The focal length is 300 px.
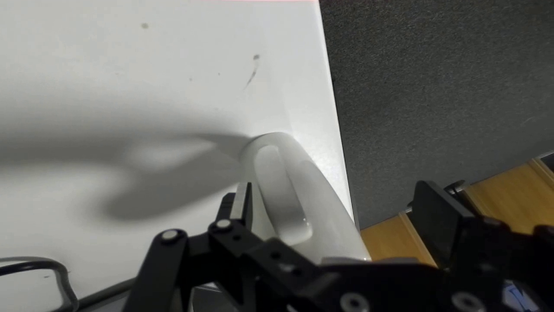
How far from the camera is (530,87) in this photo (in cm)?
226.0

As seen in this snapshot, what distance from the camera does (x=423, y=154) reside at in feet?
8.918

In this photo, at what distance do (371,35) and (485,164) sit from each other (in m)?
3.031

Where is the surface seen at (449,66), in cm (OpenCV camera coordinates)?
(103.7, -52.3, 174.2)

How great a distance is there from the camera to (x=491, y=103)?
2.292m

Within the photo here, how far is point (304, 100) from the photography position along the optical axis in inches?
7.83

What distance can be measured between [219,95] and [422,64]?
1786 millimetres

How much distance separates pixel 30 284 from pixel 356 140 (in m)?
2.031

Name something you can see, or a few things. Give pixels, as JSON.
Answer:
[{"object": "mug", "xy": [333, 216]}]

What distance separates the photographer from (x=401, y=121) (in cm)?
209.9

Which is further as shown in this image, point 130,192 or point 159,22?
point 130,192

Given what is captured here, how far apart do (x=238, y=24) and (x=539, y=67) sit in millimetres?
2716

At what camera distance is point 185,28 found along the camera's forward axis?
13.3cm

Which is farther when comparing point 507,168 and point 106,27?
point 507,168

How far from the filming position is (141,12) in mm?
121

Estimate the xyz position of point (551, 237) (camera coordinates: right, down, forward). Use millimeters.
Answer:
(97, 28, 103)

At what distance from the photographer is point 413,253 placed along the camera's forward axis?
3.909 metres

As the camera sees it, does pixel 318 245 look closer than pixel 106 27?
No
